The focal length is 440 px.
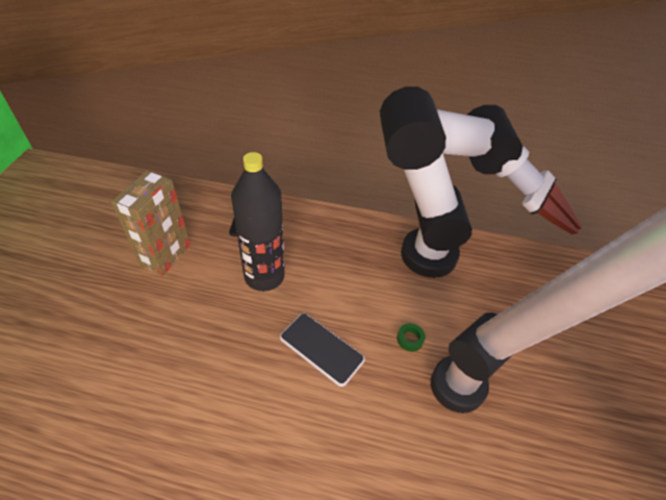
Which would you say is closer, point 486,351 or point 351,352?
point 486,351

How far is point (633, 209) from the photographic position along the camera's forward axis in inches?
84.78

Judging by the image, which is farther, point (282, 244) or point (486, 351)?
point (282, 244)

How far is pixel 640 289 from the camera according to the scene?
431mm

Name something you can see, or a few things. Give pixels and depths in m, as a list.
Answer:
- box (153, 222): 0.822 m
- bottle (259, 225): 0.758 m
- phone (323, 349): 0.823 m

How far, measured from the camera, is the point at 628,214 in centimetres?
213.2

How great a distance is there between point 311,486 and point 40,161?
1.068 m

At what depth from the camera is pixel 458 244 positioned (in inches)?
35.04

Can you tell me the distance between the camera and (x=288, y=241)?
1003 mm

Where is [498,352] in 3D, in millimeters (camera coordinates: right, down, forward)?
(229, 143, 626)

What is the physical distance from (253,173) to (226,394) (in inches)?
15.25

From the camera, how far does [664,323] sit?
36.28 inches

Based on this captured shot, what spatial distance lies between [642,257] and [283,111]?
2.353 metres

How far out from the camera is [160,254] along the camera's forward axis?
2.889ft

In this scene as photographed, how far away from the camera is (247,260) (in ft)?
2.766

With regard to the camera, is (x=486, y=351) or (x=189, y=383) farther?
(x=189, y=383)

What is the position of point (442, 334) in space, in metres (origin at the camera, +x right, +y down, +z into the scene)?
(0.212, 0.165, 0.870)

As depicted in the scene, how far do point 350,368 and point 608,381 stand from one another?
47.0 cm
